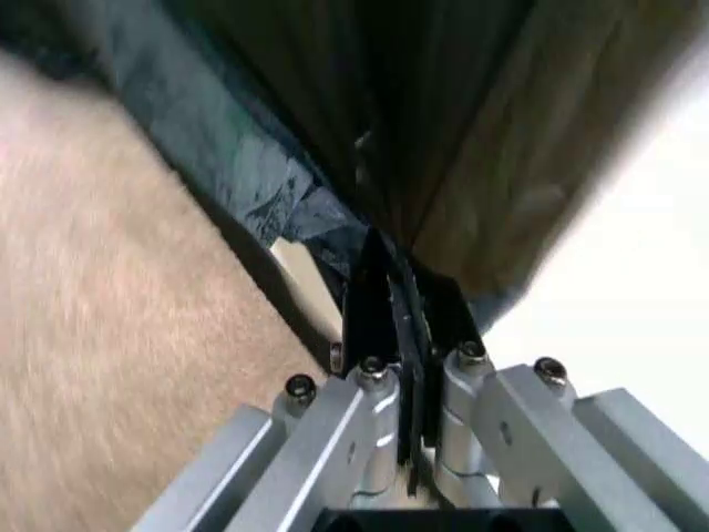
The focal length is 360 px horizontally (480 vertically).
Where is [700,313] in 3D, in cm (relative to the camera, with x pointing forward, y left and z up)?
(35.8, -35.2, -3.3)

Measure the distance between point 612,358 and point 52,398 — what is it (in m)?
0.565

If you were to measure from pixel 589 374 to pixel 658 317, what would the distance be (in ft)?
0.264

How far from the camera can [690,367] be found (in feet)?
1.213

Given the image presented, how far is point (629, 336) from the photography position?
15.21 inches

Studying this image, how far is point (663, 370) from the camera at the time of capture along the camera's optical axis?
38.0cm

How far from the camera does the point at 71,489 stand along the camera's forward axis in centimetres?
29.1

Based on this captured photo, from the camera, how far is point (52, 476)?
290 millimetres

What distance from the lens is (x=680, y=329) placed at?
36.8cm

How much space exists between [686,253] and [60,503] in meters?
0.592

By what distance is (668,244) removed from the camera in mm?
360

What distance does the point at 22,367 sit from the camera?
0.324 meters

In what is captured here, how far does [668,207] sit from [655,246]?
3.0 cm

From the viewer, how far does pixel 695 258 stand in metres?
0.353

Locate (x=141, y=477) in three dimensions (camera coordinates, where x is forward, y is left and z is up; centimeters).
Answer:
(31.8, 18.8, -14.0)

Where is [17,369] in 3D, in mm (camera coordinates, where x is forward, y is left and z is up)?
(323, 304, -69)
